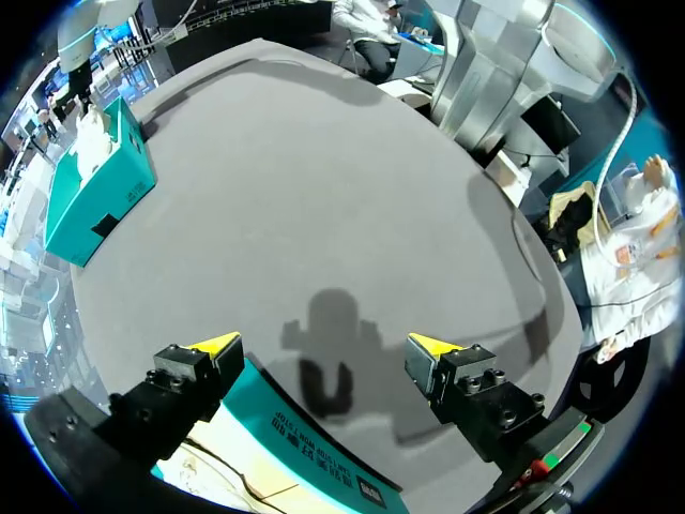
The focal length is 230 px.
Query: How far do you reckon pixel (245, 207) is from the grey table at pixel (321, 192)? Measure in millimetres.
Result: Just about 131 millimetres.
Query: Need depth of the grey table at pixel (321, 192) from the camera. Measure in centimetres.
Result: 37.2 centimetres or so.
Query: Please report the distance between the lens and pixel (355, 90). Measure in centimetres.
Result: Somewhere near 47.8 centimetres.
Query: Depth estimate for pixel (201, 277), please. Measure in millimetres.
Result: Around 312 millimetres.
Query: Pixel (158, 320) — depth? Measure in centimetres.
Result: Maybe 28.2 centimetres.
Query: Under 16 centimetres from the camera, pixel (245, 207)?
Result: No
